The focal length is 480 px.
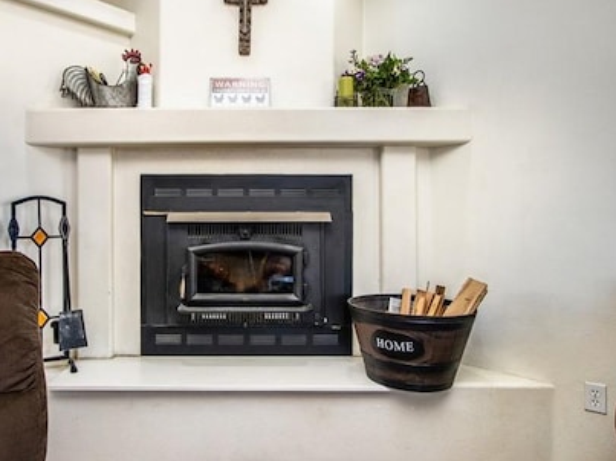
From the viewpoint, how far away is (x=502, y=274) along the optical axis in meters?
2.31

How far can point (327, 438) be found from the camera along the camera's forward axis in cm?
199

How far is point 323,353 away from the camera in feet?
7.90

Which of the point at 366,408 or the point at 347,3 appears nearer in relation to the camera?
the point at 366,408

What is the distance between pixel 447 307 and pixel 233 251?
1011mm

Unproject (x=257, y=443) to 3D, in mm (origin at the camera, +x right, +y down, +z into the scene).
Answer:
(-214, 871, 1951)

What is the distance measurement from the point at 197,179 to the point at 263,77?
61cm

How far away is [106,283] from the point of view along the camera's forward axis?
2.21 m

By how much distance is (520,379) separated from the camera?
221cm

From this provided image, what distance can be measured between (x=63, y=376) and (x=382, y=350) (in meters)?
1.34

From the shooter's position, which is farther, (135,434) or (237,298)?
(237,298)

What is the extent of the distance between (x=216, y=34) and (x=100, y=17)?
0.58 meters

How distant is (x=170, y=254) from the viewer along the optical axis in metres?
2.30

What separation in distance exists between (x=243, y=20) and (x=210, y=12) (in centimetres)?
17

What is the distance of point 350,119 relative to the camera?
7.36ft

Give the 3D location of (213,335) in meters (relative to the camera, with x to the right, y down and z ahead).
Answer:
(-0.48, 0.52, 2.34)

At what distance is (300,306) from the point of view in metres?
2.31

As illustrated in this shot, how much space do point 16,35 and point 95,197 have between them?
81cm

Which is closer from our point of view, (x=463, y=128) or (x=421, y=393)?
(x=421, y=393)

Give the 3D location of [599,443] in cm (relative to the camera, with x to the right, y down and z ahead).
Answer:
(112, 83, 205)

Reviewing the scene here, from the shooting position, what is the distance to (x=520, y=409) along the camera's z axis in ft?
6.92
